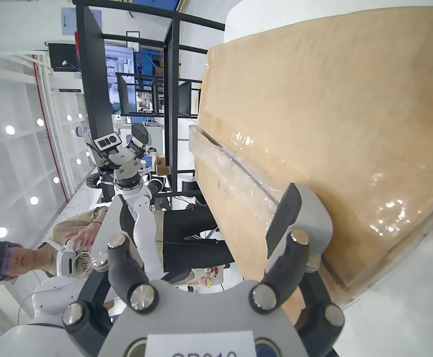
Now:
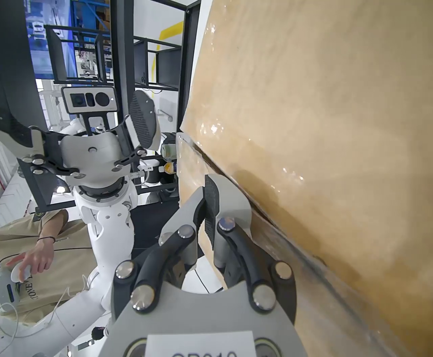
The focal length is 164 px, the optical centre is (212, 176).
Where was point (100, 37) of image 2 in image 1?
[156, 80]
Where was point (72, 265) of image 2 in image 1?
hidden
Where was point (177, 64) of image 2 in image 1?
hidden
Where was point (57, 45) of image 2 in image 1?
[123, 87]
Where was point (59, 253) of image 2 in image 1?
hidden
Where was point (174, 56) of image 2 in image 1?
hidden
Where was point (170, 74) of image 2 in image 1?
hidden
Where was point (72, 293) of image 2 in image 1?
hidden
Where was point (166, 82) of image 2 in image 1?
hidden
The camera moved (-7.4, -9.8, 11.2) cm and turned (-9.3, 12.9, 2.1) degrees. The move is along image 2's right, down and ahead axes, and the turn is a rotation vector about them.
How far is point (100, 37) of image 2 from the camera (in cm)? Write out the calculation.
Same point in image 1: (156, 80)
Lens distortion: too large to triangulate
Depth ≈ 102.2 cm
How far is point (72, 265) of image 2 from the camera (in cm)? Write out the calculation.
Same point in image 1: hidden, so can't triangulate
Depth ≈ 57.5 cm
